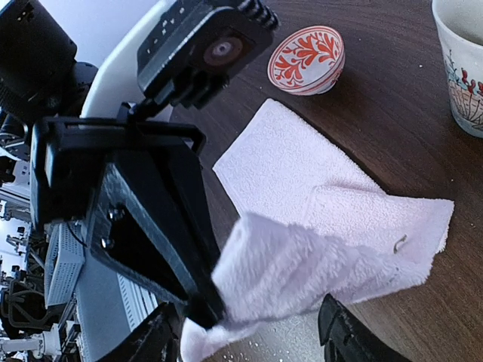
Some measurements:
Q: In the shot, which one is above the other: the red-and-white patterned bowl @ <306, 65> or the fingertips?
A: The red-and-white patterned bowl @ <306, 65> appears above the fingertips in the shot.
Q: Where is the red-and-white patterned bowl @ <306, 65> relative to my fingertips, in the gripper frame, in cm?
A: Go 8.9 centimetres to the right, 10.2 centimetres up and 33.0 centimetres forward.
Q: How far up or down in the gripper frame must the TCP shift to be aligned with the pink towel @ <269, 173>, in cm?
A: The up/down move of the end effector in its own frame that lines it up with the pink towel @ <269, 173> is 4.7 centimetres down.
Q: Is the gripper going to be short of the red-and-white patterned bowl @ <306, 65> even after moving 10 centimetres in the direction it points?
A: yep
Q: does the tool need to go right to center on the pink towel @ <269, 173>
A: yep
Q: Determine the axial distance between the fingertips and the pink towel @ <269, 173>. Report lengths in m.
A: Roughly 0.264 metres.
